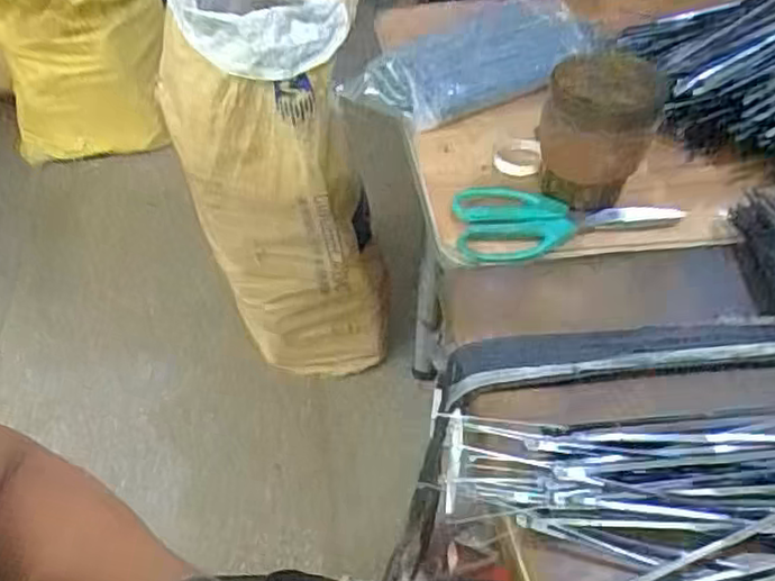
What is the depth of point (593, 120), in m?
0.555
